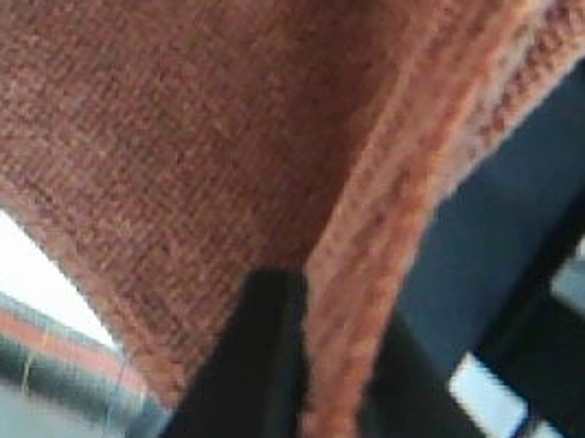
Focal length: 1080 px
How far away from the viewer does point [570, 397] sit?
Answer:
32.5cm.
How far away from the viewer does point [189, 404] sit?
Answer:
9.1cm.
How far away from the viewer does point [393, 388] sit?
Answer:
9.4cm.
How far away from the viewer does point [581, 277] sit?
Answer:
34.1cm.
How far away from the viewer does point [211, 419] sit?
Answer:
8.9cm.
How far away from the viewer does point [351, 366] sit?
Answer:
9.7cm.
